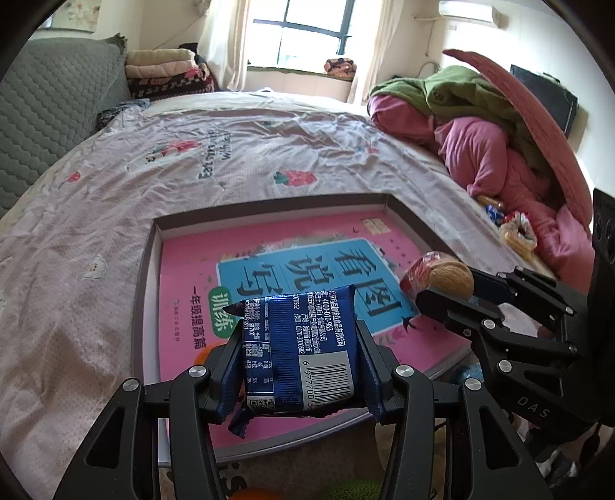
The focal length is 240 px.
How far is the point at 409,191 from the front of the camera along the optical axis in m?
0.408

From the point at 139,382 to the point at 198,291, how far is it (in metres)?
0.136

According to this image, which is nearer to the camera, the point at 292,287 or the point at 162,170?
the point at 292,287

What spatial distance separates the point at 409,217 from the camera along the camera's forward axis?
0.933ft

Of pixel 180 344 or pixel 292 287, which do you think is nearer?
pixel 180 344

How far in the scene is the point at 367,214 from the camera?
0.310 metres

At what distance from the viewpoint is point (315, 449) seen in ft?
0.387

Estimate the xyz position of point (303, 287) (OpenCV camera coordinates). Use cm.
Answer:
(0.0, 2.1, 21.1)

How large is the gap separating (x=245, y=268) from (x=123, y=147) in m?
0.497

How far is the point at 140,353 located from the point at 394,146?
27.08 inches

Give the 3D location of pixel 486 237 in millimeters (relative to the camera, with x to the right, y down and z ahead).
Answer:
(337, -50, 342)

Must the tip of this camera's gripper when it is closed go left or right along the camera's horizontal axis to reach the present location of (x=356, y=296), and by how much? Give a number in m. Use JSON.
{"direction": "right", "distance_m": 0.048}

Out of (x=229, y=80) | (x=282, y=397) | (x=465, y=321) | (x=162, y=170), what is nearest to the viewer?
(x=282, y=397)

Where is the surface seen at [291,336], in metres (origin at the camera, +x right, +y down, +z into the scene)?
(-0.005, 0.030, 0.097)

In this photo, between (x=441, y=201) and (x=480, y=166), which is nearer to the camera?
(x=441, y=201)

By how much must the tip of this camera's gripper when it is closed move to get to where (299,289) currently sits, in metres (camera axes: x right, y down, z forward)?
(-0.004, -0.012, 0.078)

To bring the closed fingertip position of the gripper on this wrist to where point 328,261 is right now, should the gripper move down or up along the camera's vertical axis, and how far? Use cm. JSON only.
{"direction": "up", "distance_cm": 3.7}

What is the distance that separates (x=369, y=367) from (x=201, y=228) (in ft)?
0.737

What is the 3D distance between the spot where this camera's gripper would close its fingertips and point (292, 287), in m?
0.082

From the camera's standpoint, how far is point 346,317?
4.18 inches

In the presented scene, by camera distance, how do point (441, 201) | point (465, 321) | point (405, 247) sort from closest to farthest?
1. point (465, 321)
2. point (405, 247)
3. point (441, 201)

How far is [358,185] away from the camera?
38.9cm

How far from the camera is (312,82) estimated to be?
2.198 m

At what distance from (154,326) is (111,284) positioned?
0.075m

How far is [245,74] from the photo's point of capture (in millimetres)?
1807

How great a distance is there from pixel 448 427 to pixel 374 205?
0.294 m

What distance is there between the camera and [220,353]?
8.9 cm
